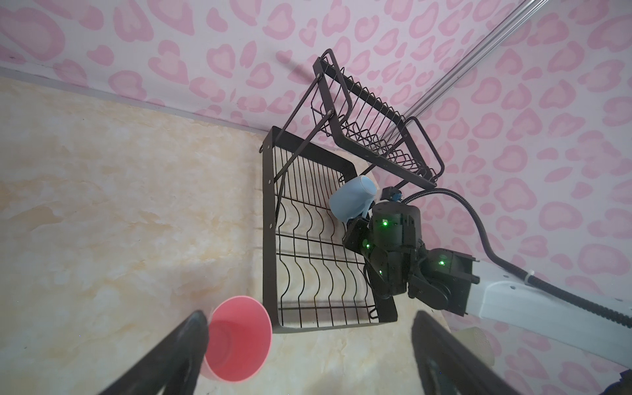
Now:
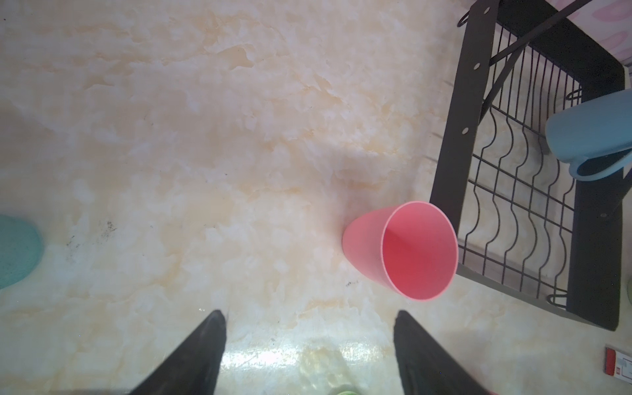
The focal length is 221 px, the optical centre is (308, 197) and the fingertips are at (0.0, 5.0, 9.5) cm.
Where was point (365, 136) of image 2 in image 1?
[200, 248]
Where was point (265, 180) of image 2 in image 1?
[86, 332]
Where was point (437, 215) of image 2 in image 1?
[251, 304]
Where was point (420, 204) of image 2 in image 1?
[236, 299]
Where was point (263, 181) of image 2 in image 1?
[83, 334]
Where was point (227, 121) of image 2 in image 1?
[25, 286]
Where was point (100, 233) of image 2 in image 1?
out of view
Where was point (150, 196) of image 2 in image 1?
out of view
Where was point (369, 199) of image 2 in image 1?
[213, 301]
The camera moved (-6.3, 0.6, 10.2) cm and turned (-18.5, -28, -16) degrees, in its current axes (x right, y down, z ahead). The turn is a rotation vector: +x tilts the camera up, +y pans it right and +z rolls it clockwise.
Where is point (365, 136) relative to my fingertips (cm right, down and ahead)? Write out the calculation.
Match in image 1: (200, 248)
Lens distortion: small
Corrected for the turn = (200, 248) rotated by (18.5, 28, 16) degrees = (316, 160)
Parallax in x = 316 − 365 = -49 px
Pixels from centre = 316 − 308 = 8 px
Depth = (focal length × move right − pixels from centre × move ahead) / parallax = (221 × (-6.3) − 8 × 10.2) / (-49) = (-1392.3 − 81.6) / (-49) = -1473.9 / (-49) = 30.1 cm
Right of the camera ≈ 7.7 cm
Down from the camera ≈ -7.8 cm
From the fingertips = (right, down, depth) − fingertips = (7.7, -7.8, 30.1) − (0.0, 5.0, 9.5) = (7.7, -12.8, 20.6) cm
Between the fingers? no
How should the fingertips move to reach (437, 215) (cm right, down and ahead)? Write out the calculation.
Match in image 1: (251, 304)
Lens distortion: small
Corrected for the turn = (251, 304) rotated by (18.5, 28, 16) degrees = (346, 221)
Parallax in x = 346 − 437 = -91 px
Pixels from centre = 346 − 308 = 38 px
Depth = (focal length × move right − pixels from centre × move ahead) / parallax = (221 × (-6.3) − 38 × 10.2) / (-91) = (-1392.3 − 387.6) / (-91) = -1779.9 / (-91) = 19.6 cm
Right of the camera = (x − centre x) × depth / focal length = (437 − 308) × 19.6 / 221 = 11.4 cm
Down from the camera = (y − centre y) × depth / focal length = (215 − 197) × 19.6 / 221 = 1.6 cm
From the fingertips = (right, down, depth) − fingertips = (11.4, 1.6, 19.6) − (0.0, 5.0, 9.5) = (11.4, -3.4, 10.1) cm
Between the fingers? no
